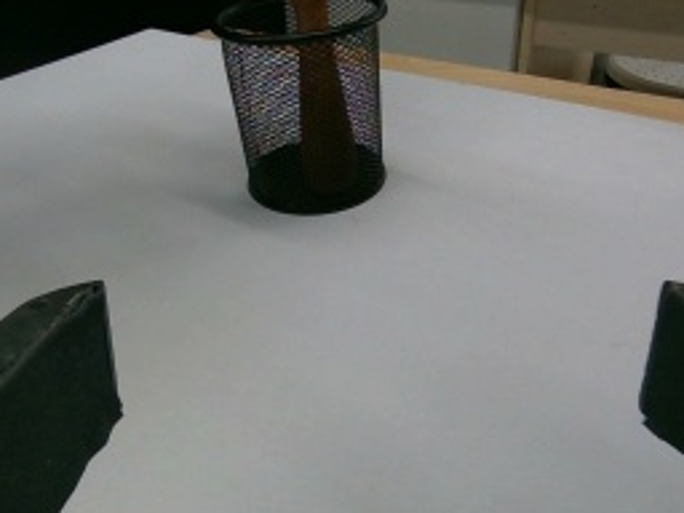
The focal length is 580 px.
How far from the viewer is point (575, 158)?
0.35m

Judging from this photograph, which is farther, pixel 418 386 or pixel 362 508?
pixel 418 386

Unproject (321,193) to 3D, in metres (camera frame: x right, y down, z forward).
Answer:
(-0.011, -0.034, 0.317)

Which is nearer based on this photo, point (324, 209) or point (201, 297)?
point (201, 297)

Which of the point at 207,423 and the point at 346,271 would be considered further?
the point at 346,271

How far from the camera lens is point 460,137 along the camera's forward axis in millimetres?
390

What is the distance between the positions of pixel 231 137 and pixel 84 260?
155 mm

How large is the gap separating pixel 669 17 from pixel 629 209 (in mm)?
1225

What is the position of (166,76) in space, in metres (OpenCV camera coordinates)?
(-0.162, -0.167, 0.535)

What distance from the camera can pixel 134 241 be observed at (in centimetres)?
31.3

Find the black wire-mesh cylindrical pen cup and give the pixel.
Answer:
(303, 100)

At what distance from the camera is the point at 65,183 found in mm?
375

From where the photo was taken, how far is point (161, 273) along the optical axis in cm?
28.7

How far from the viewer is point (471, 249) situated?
11.32 inches

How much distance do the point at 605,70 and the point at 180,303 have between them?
2020mm

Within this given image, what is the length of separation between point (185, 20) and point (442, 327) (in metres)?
1.07

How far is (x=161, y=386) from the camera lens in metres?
0.23

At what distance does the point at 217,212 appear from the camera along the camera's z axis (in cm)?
33.1
